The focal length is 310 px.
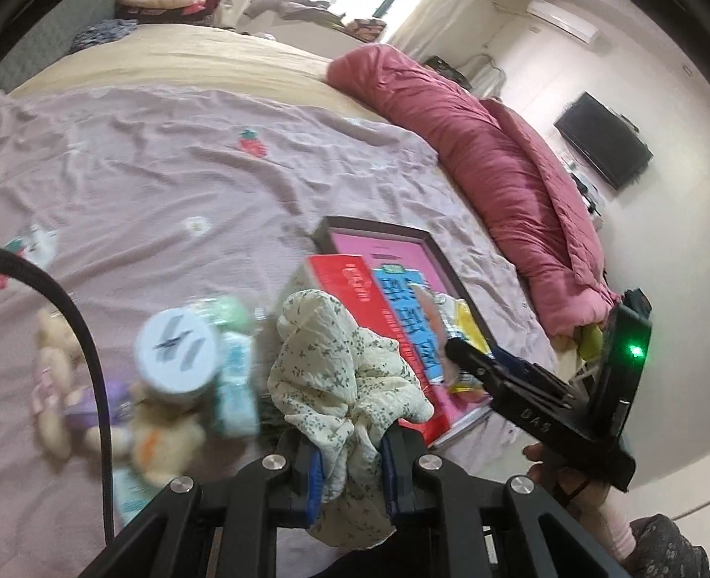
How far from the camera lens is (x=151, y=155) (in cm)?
33.9

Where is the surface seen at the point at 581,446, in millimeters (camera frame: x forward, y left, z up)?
(126, -138, -89)

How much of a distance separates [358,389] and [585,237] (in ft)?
2.640

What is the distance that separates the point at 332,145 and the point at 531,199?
0.555 m

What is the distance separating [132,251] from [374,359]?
272 millimetres

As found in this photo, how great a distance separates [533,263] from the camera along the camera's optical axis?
0.687 meters

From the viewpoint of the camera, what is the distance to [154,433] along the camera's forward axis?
0.136 metres

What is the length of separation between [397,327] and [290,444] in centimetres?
18.1

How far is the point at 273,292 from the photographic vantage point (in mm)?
319

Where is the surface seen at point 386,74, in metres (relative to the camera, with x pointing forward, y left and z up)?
(0.935, -0.118, 0.812)

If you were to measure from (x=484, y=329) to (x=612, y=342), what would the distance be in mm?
310

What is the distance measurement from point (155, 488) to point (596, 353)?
1.064m

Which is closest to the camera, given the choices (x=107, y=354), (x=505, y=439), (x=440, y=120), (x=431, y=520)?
(x=431, y=520)

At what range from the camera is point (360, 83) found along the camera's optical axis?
0.955 m

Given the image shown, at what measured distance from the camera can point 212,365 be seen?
0.150 meters

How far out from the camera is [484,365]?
198 mm

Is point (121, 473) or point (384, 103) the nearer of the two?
point (121, 473)

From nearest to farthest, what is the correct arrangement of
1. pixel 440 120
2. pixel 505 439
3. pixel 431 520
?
pixel 431 520, pixel 505 439, pixel 440 120

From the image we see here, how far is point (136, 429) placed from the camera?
13.3cm

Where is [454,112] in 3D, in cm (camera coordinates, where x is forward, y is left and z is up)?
(90.5, -34.6, 63.0)

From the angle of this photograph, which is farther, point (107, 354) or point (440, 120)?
point (440, 120)

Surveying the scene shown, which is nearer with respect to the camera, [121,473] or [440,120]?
[121,473]

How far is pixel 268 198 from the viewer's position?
0.406 metres
